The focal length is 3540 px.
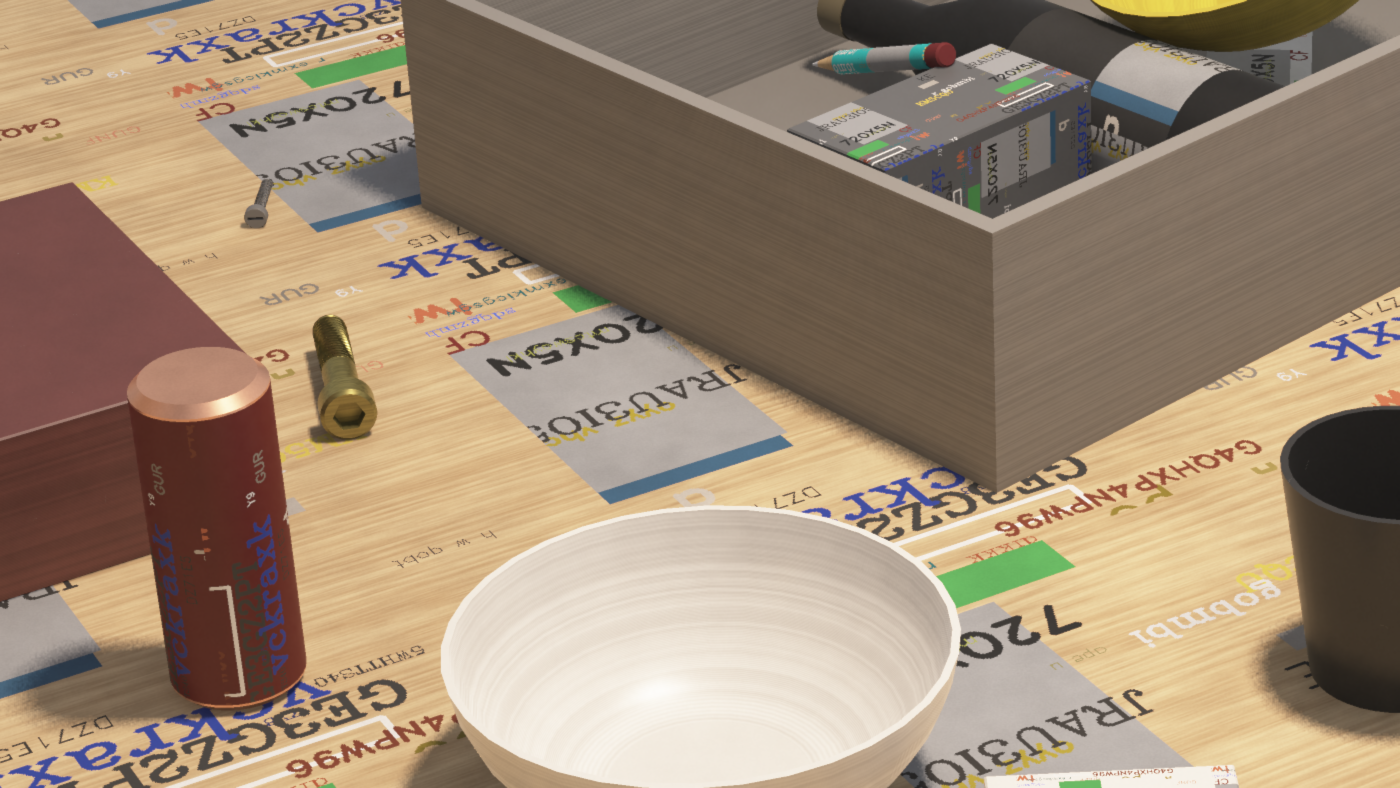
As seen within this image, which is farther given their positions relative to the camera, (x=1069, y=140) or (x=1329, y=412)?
(x=1069, y=140)

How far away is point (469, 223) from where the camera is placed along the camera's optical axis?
1.71 m

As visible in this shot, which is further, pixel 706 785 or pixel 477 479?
pixel 477 479

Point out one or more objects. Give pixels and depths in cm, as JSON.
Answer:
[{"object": "can", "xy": [218, 526], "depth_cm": 131.2}]

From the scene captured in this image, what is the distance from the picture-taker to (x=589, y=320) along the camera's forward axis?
1.62 metres

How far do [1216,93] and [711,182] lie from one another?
24.8 cm

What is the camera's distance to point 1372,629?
1290 millimetres

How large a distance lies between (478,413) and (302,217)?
0.23 metres

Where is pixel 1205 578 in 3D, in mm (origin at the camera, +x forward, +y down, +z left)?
(1400, 73, -200)

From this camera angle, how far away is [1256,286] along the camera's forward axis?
5.045 feet

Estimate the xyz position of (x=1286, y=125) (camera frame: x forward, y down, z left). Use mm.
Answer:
(1513, -115, -251)

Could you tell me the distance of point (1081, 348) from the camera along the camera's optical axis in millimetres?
1472

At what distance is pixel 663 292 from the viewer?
1.60 metres

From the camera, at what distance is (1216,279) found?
1517 millimetres

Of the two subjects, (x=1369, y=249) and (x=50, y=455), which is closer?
(x=50, y=455)

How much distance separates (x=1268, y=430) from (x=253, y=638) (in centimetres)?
44.8

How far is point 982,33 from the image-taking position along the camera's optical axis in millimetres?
1715

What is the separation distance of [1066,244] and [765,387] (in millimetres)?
177
